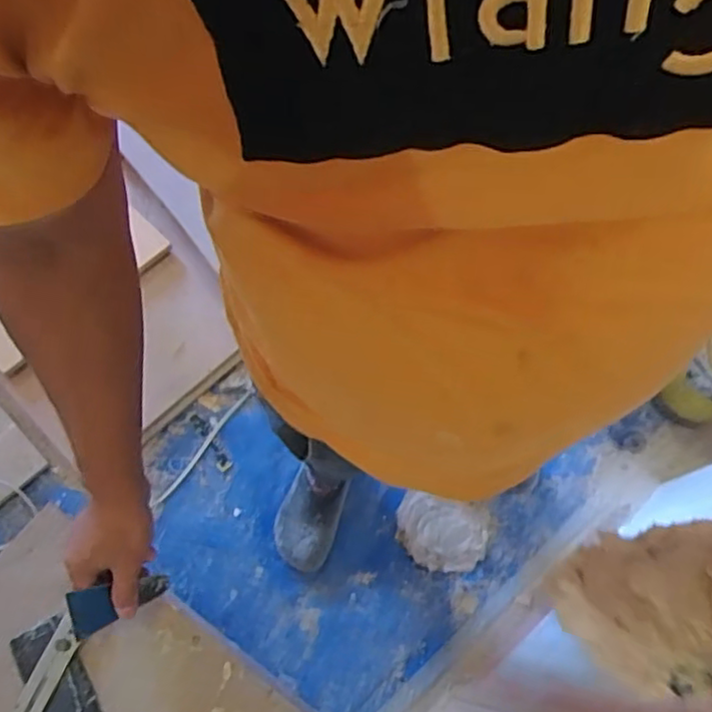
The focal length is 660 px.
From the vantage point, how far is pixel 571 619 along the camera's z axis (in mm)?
449

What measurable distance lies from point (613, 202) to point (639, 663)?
330mm

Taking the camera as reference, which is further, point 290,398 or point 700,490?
point 700,490

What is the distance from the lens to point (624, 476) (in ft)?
4.648

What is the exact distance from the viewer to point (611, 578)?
47.2 cm

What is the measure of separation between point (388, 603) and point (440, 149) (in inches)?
47.12

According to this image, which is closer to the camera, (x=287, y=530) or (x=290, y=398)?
(x=290, y=398)

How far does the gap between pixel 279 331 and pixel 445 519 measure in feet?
3.311

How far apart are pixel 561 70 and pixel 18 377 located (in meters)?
1.391

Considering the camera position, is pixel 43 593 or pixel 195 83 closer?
pixel 195 83

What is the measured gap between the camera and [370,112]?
0.654 ft

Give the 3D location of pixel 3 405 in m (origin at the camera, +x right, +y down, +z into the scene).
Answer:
(-0.767, 0.107, 1.353)

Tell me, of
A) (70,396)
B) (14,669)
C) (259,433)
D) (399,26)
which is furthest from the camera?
(259,433)

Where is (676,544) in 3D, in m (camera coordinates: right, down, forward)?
(0.240, 0.144, 0.519)

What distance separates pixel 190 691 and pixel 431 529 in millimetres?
756

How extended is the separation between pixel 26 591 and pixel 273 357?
0.432 metres

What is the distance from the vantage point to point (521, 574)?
1.309 meters

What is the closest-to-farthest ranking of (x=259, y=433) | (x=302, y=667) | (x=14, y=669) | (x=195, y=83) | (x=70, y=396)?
(x=195, y=83), (x=70, y=396), (x=14, y=669), (x=302, y=667), (x=259, y=433)

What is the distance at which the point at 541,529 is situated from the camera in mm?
1357

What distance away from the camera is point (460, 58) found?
181 millimetres

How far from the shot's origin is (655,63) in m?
0.175

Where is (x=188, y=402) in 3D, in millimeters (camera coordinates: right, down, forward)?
(-364, 102, 1393)

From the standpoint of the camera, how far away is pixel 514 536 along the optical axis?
1347 mm
